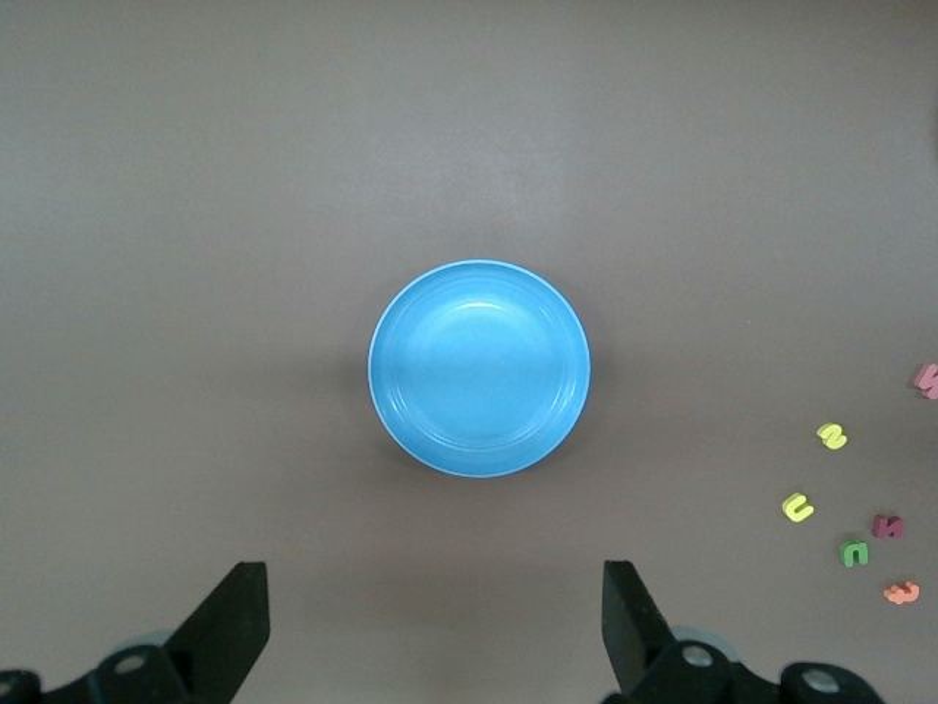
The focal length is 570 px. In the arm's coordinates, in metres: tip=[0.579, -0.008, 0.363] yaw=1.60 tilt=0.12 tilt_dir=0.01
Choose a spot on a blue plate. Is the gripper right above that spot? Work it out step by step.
Blue plate: at (479, 352)
Where the gripper would land: (462, 345)
Gap right in the picture ~ 0.015 m
Gap up in the picture ~ -0.007 m
Picture right, in the arm's axes = (cos(yaw), sin(yaw)) = (cos(1.60), sin(1.60)) = (-0.029, 1.000)
Picture up, in the arm's axes = (-sin(yaw), cos(yaw)) = (-1.000, -0.029)
Move = gap right * picture right + gap up * picture up = 0.015 * (-0.029, 1.000) + (-0.007) * (-1.000, -0.029) = (0.007, 0.015) m
Goal = tip + move = (0.579, -0.008) + (0.007, 0.015) = (0.586, 0.007) m
Length of the move = sqrt(0.007**2 + 0.015**2) = 0.017 m
Lined up (within 0.02 m)? 0.017 < 0.02, so yes
